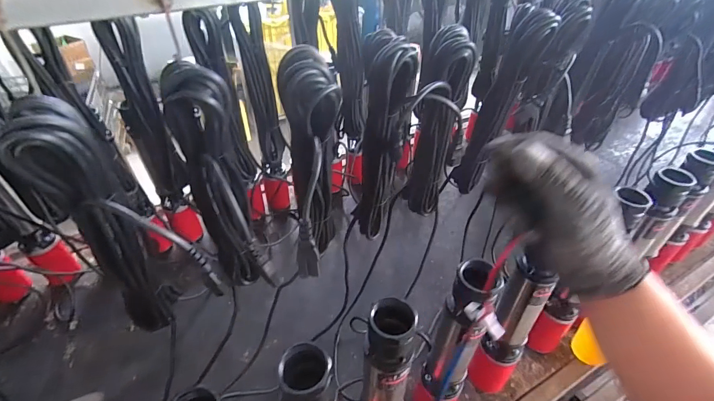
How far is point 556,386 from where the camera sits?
726 millimetres

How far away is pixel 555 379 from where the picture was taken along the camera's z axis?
0.73 meters

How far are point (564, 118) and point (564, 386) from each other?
0.55 metres

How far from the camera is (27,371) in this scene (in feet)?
2.60

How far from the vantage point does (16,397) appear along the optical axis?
77.3 centimetres

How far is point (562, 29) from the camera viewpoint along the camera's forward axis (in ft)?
1.75

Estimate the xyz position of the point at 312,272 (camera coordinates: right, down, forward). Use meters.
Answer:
(-0.047, 0.077, 0.376)

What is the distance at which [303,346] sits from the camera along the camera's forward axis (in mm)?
370

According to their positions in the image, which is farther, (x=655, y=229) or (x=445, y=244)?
(x=445, y=244)

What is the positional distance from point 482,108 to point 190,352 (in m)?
0.80

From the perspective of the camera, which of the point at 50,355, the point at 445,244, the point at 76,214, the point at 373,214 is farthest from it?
the point at 445,244

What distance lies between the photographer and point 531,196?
290 mm

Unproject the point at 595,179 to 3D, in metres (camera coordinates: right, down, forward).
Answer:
(0.190, -0.017, 0.281)

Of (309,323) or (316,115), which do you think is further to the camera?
(309,323)

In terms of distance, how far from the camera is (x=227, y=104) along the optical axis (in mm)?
345

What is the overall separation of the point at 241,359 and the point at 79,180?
597mm

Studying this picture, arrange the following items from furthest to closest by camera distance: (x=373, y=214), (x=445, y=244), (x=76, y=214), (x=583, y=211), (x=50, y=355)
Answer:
(x=445, y=244)
(x=50, y=355)
(x=373, y=214)
(x=76, y=214)
(x=583, y=211)

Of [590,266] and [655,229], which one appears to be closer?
[590,266]

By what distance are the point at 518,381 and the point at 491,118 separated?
0.58m

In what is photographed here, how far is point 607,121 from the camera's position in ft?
2.70

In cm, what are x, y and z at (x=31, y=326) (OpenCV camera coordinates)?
(-77.5, 30.1, 83.9)

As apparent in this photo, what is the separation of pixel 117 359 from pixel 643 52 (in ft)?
4.07

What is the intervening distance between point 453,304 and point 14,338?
998 mm
